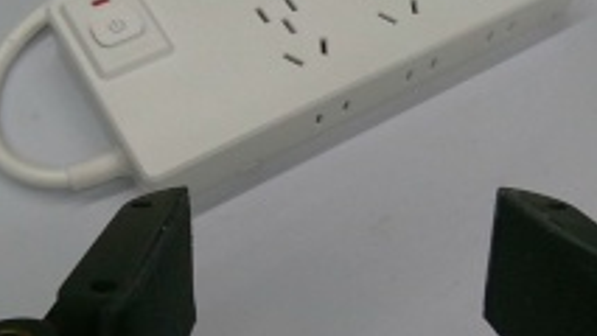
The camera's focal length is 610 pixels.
### Does the gap between the lens and point <519, 183> exceed 10 centimetres? (Y/N)
Y.

### Point to the power strip, then give the depth in centimeters.
<323, 21>, 24 centimetres

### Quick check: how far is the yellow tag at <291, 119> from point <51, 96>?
I can't find the yellow tag in this picture.

